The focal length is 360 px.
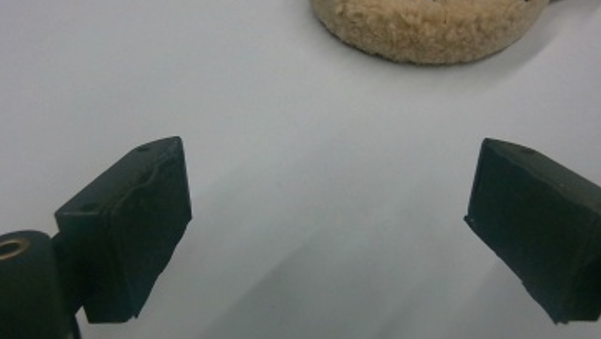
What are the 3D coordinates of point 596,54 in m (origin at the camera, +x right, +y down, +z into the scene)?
(0.156, -0.061, 0.186)

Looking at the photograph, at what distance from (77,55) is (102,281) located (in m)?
0.186

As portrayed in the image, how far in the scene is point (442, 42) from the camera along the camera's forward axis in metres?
0.169

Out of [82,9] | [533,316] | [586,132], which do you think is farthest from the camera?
[82,9]

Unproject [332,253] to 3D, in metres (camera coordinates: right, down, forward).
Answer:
(0.011, 0.030, 0.128)

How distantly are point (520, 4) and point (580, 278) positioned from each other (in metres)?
0.151

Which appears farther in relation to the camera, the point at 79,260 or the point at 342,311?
the point at 342,311

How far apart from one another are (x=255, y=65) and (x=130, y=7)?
0.108 meters

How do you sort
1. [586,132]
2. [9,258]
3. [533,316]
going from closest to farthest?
[9,258], [533,316], [586,132]

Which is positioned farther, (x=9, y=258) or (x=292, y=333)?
(x=292, y=333)

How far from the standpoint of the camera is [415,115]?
16.6 cm

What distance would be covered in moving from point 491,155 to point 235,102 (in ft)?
0.405

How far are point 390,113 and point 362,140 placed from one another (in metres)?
0.022

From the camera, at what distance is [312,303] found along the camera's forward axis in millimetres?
118

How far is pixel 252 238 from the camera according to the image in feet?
0.438

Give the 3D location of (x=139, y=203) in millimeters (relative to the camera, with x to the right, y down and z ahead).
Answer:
(-33, 7, 75)

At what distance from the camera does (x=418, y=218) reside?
0.442 feet

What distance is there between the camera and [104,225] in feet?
0.216

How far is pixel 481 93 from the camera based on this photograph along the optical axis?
17.3 cm

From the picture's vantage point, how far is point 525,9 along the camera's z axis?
17.0 cm

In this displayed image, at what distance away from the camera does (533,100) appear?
168 mm
